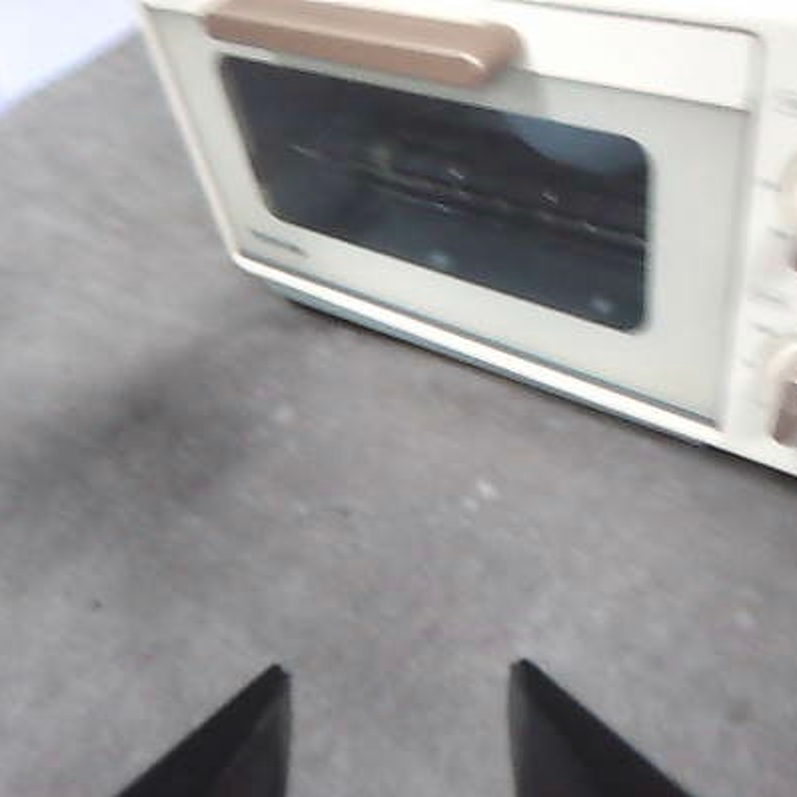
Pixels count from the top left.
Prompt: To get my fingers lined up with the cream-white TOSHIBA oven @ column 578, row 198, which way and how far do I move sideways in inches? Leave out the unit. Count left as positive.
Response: -2.8

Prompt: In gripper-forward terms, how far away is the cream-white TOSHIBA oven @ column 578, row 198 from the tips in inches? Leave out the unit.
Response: 10.2

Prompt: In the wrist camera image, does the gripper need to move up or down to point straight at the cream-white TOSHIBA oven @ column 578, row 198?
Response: up

